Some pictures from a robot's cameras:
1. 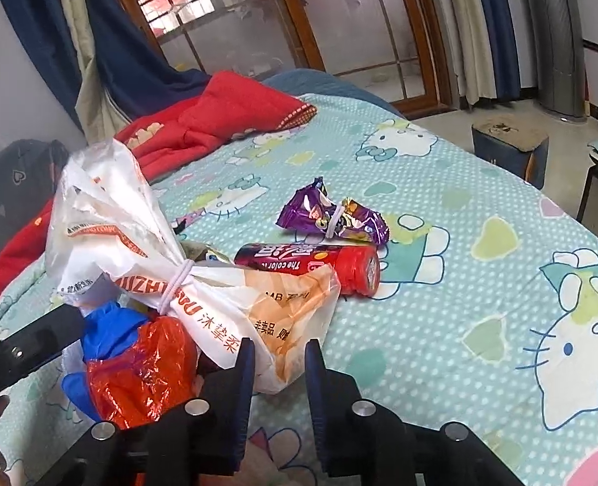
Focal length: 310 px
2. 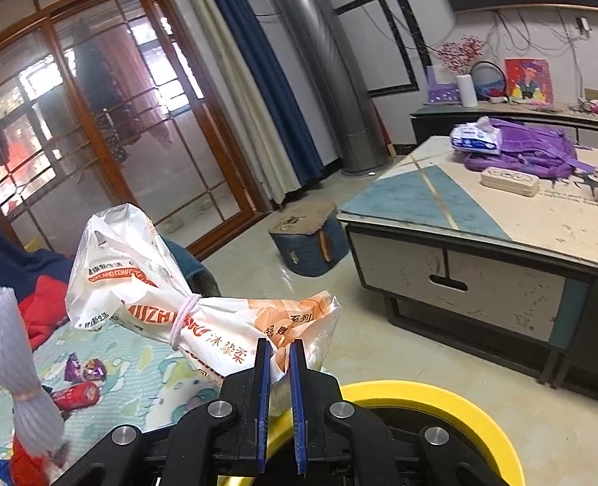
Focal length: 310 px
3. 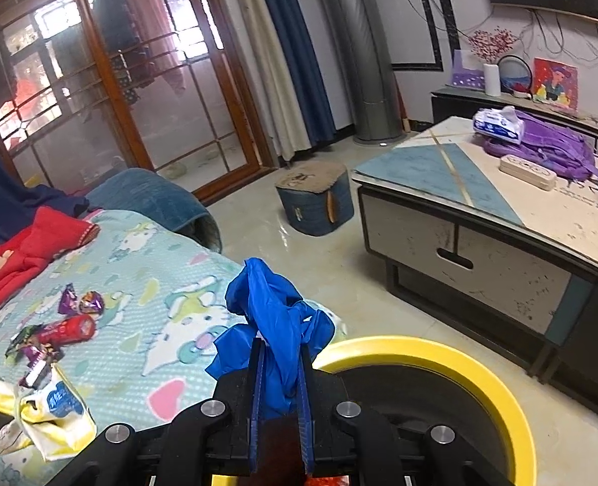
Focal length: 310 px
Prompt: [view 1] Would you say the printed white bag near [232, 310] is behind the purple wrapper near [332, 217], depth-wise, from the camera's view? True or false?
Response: False

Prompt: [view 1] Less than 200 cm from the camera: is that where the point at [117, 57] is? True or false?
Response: True

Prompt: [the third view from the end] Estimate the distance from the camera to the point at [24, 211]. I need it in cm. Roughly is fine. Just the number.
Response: 102

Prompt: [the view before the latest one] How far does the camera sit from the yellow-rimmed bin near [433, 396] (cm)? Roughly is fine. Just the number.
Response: 24

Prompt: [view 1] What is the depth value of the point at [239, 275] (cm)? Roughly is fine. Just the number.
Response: 14

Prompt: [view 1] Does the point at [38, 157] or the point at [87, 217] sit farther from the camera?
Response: point at [38, 157]

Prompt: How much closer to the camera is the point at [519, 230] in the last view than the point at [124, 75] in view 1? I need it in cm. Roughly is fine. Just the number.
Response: 59

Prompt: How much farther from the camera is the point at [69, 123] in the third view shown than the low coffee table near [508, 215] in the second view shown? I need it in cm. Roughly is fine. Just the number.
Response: 81

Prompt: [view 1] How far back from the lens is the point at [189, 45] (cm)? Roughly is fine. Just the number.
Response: 137

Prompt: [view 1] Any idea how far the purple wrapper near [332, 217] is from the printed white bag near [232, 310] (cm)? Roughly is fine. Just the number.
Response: 12

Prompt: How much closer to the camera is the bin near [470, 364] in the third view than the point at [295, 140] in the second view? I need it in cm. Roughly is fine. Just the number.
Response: 188

